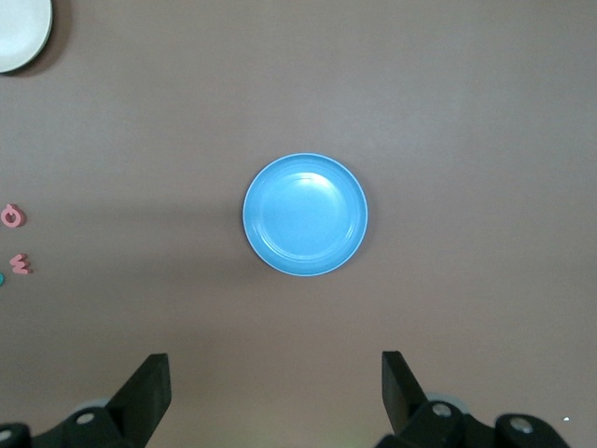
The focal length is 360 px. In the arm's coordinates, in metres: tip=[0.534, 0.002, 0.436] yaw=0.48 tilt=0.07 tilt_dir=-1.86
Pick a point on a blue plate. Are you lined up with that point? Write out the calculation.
Blue plate: at (305, 215)
Going straight down, the gripper lands at: (303, 219)
Error right in the picture ≈ 0.004 m
Error up in the picture ≈ 0.006 m
Picture right, in the arm's axes = (cos(yaw), sin(yaw)) = (cos(0.48), sin(0.48)) = (0.887, 0.462)
Picture up, in the arm's axes = (-sin(yaw), cos(yaw)) = (-0.462, 0.887)
Move = error right × picture right + error up × picture up = 0.004 × (0.887, 0.462) + 0.006 × (-0.462, 0.887) = (0.001, 0.007) m
New position = tip + move = (0.534, 0.002) + (0.001, 0.007) = (0.535, 0.009) m
Length of the move = √(0.001² + 0.007²) = 0.007 m
Lined up (within 0.02 m)? 0.007 < 0.02, so yes
